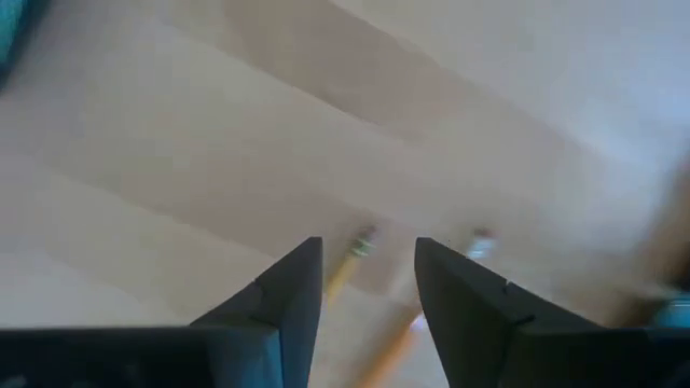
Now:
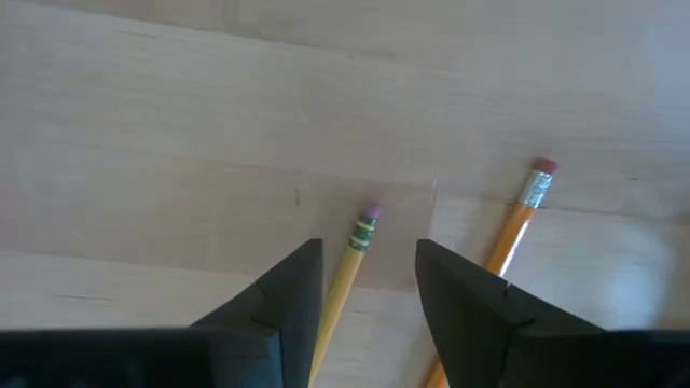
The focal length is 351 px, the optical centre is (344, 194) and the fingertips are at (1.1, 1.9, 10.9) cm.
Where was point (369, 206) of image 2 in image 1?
[369, 229]
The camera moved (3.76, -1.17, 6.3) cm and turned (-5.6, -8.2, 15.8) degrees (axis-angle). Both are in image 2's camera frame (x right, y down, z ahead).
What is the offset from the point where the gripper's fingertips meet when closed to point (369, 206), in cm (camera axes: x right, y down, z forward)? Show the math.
Same point in image 1: (369, 229)
Lens distortion: small
Without the rotation = (369, 229) rotated by (5.6, 8.2, -15.8) degrees = (424, 180)
Disparity in x = 424 - 369 = 55 px
Pixels from centre = 424 - 344 = 80 px
Depth = (focal length × move right - pixels from centre × move ahead) / disparity = (351 × 3.76 - 80 × 6.3) / 55 = (1319.76 - 504) / 55 = 815.76 / 55 = 14.8 cm
Right of the camera = (x - centre x) × depth / focal length = (369 - 344) × 14.8 / 351 = 1.1 cm
Down from the camera = (y - centre y) × depth / focal length = (206 - 194) × 14.8 / 351 = 0.5 cm
From the fingertips = (right, down, depth) - fingertips = (1.1, 0.5, 14.8) - (1.1, 1.9, 10.9) = (0.0, -1.4, 3.9) cm
If I closed now, would that point be between the fingertips? no
